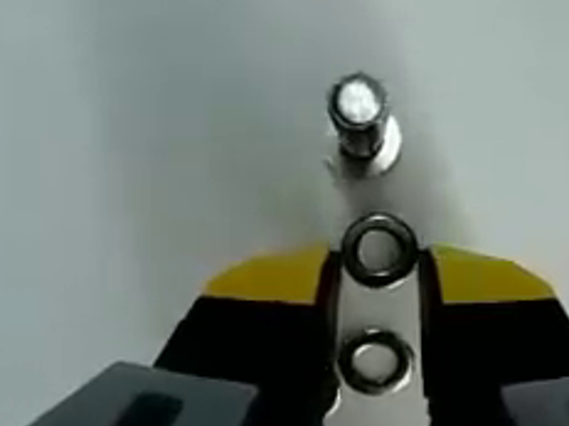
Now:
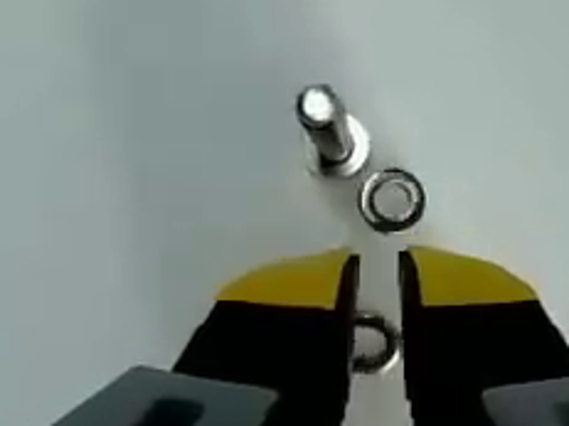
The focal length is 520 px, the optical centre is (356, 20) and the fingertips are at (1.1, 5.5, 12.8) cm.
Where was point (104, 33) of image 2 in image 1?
out of view
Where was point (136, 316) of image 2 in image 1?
[118, 301]
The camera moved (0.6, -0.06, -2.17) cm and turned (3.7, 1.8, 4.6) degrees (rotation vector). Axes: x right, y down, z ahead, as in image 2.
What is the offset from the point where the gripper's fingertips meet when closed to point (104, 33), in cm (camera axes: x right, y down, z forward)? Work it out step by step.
In image 1: out of view, so can't triangulate
Depth by eye ~ 16.9 cm
Right of the camera ~ -8.9 cm
Down from the camera ~ 0.4 cm
From the fingertips = (right, down, depth) - fingertips = (-8.9, 0.4, 16.9) - (1.1, 5.5, 12.8) = (-10.0, -5.1, 4.1) cm
Would the fingertips close on that exact spot? no
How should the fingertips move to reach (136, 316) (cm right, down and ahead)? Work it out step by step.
In image 1: (118, 301)
Lens distortion: significant, but it mostly cancels in the depth
Corrected for the turn = (118, 301) rotated by (-3.7, -1.8, -4.6) degrees = (114, 371)
Shift in y = 371 - 316 = 55 px
Pixels from centre = 371 - 20 = 351 px
Depth = (focal length * move down - pixels from centre * move ahead) / shift = (520 * (-0.06) - 351 * (-2.17)) / 55 = (-31.2 - (-761.67)) / 55 = 730.47 / 55 = 13.3 cm
Right of the camera ~ -6.9 cm
Down from the camera ~ 9.3 cm
From the fingertips = (right, down, depth) - fingertips = (-6.9, 9.3, 13.3) - (1.1, 5.5, 12.8) = (-8.0, 3.8, 0.5) cm
Would the fingertips close on that exact spot? no
